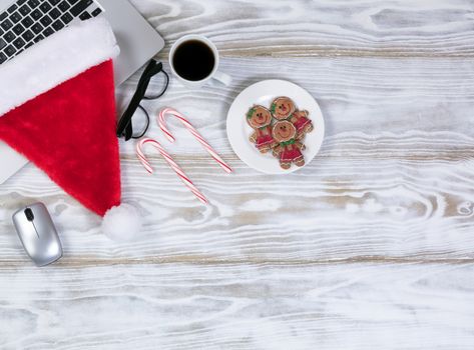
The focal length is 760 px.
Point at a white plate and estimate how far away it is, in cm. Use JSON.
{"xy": [265, 100], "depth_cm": 125.0}
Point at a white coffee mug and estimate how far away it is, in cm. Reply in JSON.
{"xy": [210, 75], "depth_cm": 119.2}
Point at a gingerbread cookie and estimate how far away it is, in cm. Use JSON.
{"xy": [288, 145], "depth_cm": 123.6}
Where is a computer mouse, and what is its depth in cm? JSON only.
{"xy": [38, 234], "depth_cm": 120.2}
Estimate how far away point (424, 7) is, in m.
1.290
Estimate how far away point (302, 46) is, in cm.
127.5
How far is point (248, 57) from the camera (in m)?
1.268
